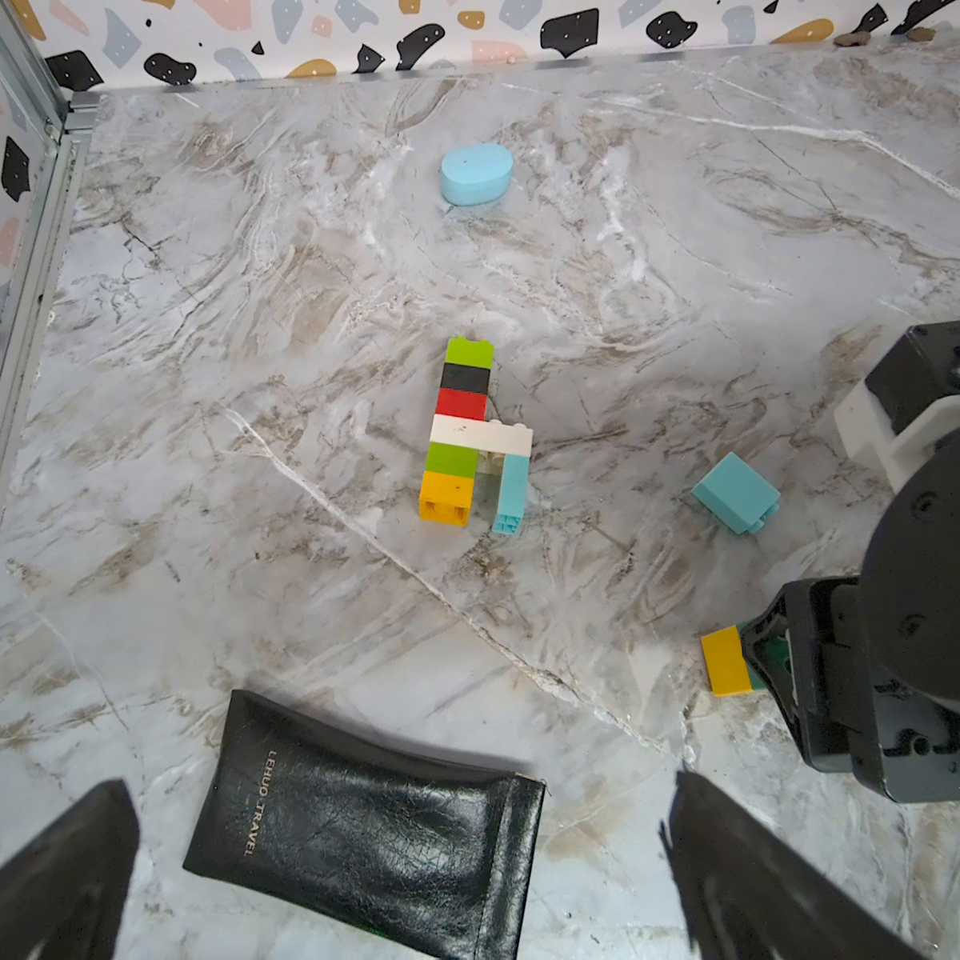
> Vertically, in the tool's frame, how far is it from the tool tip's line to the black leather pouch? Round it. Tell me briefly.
Should be 18 cm down.
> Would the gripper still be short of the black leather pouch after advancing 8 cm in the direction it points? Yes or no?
Yes.
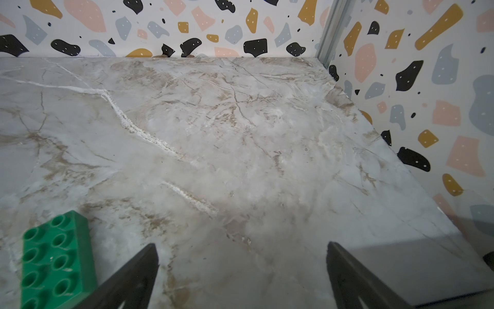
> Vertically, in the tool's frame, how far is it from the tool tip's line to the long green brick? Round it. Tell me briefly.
Should be 3 cm down.
